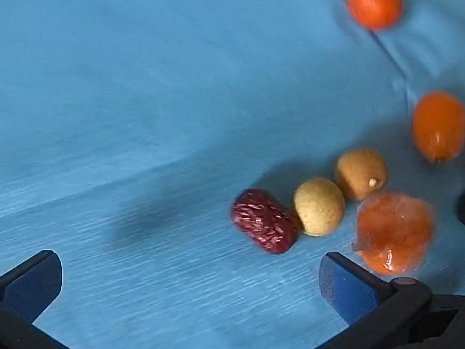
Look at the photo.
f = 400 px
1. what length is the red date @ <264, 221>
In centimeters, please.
3.2 cm.
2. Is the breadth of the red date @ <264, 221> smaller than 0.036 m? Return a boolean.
True
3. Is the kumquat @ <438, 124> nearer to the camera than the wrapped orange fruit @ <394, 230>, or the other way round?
The wrapped orange fruit.
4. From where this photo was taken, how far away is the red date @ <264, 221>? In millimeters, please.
162 mm.
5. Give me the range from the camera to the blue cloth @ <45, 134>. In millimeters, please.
185 mm.
